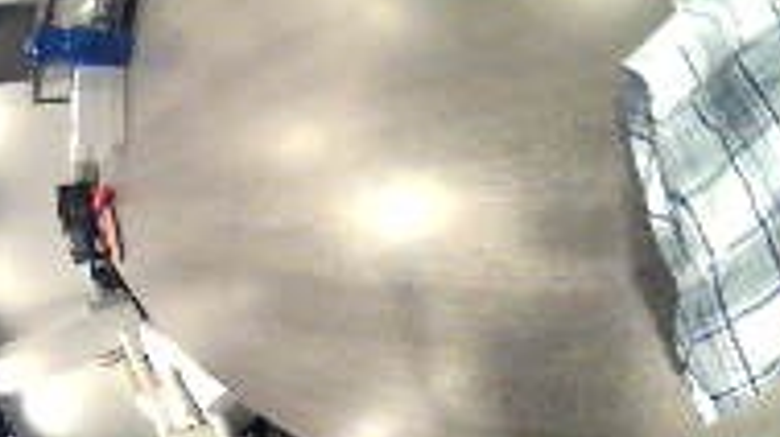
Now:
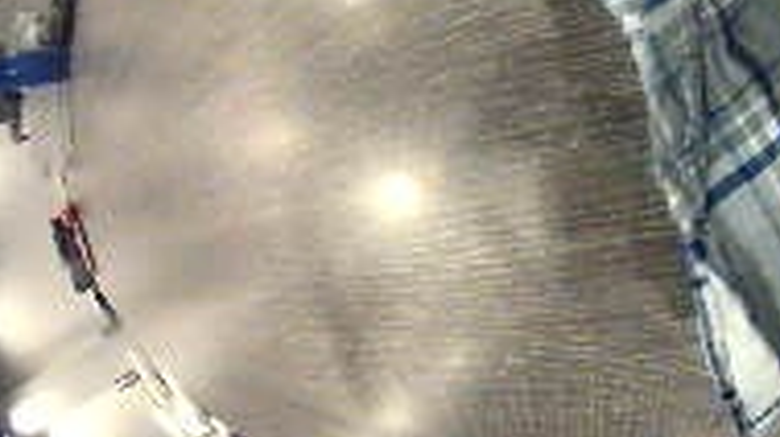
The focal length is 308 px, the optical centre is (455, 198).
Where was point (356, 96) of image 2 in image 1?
[579, 230]
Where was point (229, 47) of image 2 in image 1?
[463, 159]
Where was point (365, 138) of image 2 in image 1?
[579, 253]
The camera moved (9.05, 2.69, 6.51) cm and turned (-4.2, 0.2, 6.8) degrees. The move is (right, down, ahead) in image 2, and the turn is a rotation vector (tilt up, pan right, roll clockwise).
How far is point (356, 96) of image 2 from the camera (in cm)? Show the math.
Match in image 1: (579, 230)
Lens distortion: small
Corrected for the turn = (579, 230) rotated by (4.2, -0.2, -6.8) degrees = (579, 193)
Disparity in x = 579 - 356 = 223 px
Pixels from centre = 579 - 455 = 124 px
Depth = (focal length * move right - pixels from centre * move ahead) / disparity = (308 * 9.05 - 124 * 6.51) / 223 = (2787.4 - 807.24) / 223 = 1980.16 / 223 = 8.9 cm
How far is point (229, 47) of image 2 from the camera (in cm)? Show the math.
Match in image 1: (463, 159)
Lens distortion: too large to triangulate
Depth ≈ 9.8 cm
